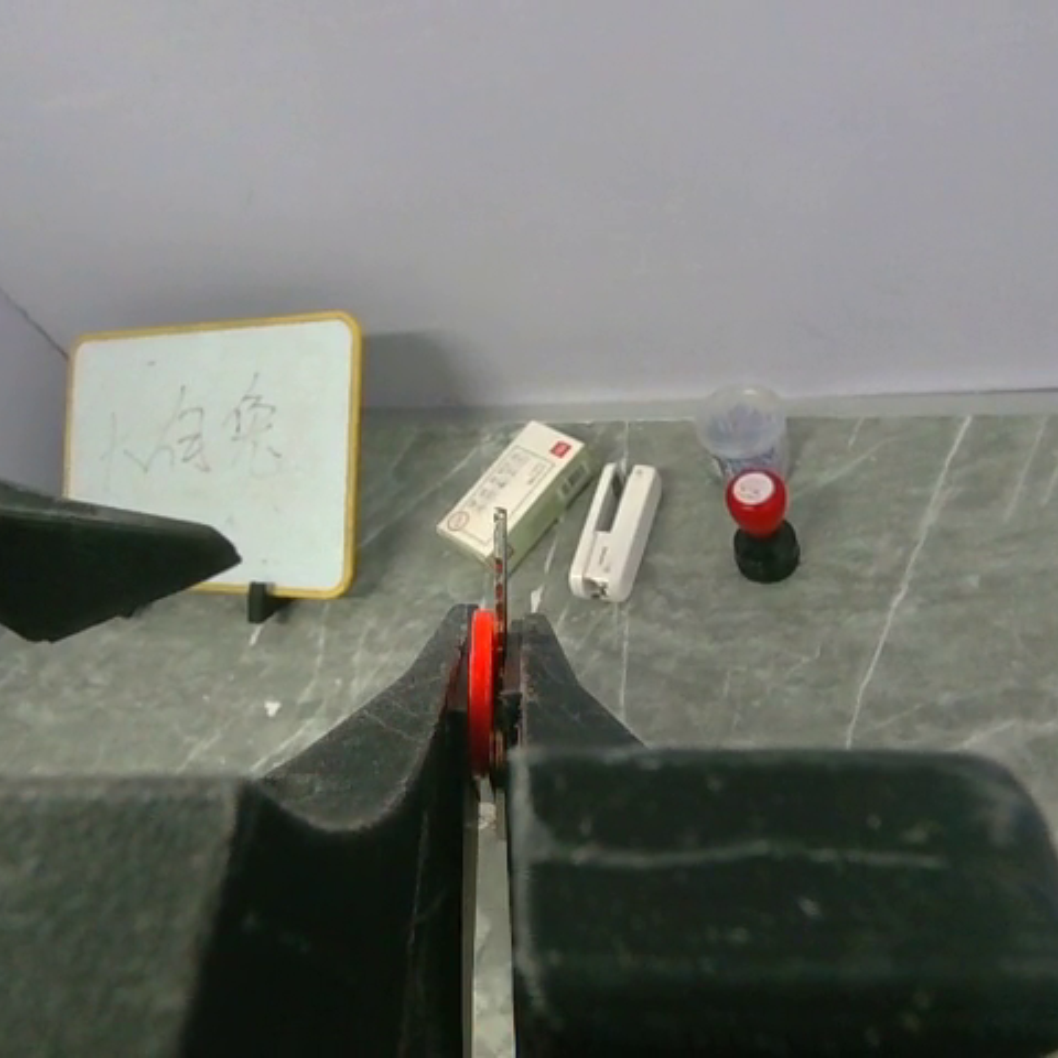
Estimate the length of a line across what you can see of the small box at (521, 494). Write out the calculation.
Actual span: about 11.4 cm
Edges: (469, 554), (572, 437)
Span in the image = sqrt((572 - 469)^2 + (554 - 437)^2) = 156 px
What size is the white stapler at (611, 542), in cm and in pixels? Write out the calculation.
Actual span: about 9.8 cm
Edges: (595, 596), (636, 466)
Span in the image = sqrt((636 - 595)^2 + (596 - 466)^2) = 136 px
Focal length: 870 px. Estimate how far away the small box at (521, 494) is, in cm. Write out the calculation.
Distance = focal length * actual span / span in the image = 870 * 11.4 / 156 = 63.6 cm
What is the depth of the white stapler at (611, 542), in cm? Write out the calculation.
Distance = focal length * actual span / span in the image = 870 * 9.8 / 136 = 62.7 cm
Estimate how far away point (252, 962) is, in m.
0.030
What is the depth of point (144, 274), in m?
0.734
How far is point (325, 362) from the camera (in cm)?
64.3
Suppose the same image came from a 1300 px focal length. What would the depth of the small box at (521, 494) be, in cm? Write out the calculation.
Distance = focal length * actual span / span in the image = 1300 * 11.4 / 156 = 95.0 cm
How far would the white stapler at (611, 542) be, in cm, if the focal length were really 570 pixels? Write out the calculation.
Distance = focal length * actual span / span in the image = 570 * 9.8 / 136 = 41.1 cm
